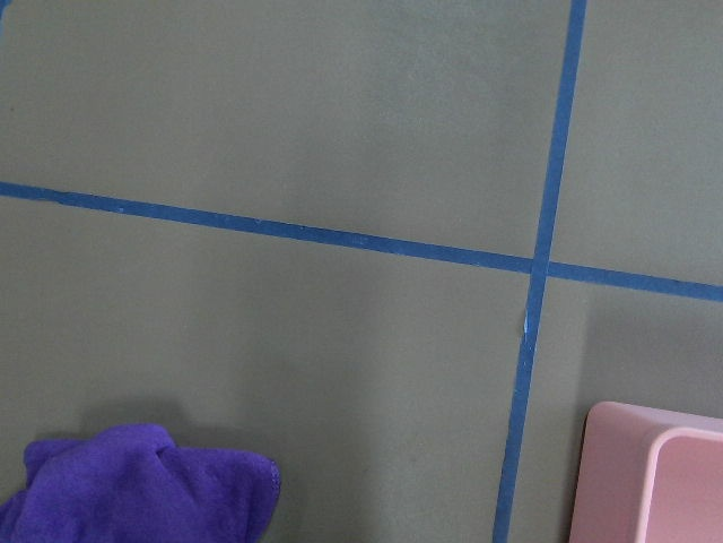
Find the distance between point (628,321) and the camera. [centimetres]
34.2 cm.
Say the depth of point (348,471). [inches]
13.8 in.
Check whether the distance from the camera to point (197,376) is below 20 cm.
Nope.
